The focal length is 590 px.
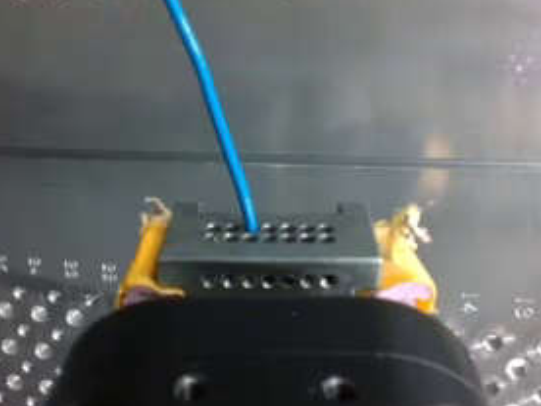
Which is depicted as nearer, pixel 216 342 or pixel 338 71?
pixel 216 342

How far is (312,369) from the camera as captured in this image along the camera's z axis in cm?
7.4

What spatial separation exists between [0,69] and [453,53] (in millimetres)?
195

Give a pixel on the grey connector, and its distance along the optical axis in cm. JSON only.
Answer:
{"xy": [269, 273], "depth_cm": 11.5}

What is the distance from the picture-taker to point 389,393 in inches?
2.79

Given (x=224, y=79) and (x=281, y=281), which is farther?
(x=224, y=79)

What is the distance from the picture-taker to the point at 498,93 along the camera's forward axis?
0.211 metres

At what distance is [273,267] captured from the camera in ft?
0.372

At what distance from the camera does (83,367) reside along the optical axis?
0.076 metres

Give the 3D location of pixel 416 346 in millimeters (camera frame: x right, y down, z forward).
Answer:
(19, 19, 78)

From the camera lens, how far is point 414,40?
215 mm

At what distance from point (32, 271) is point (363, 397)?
9.88 inches

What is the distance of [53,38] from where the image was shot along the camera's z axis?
25.5 centimetres

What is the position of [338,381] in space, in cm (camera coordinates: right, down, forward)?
(0.8, 2.2, 7.3)

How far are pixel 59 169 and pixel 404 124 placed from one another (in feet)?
0.509

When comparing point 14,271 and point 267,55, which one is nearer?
point 267,55

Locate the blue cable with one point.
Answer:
(208,99)

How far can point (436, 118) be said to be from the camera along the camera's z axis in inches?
8.61

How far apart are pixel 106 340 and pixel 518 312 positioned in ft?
0.623
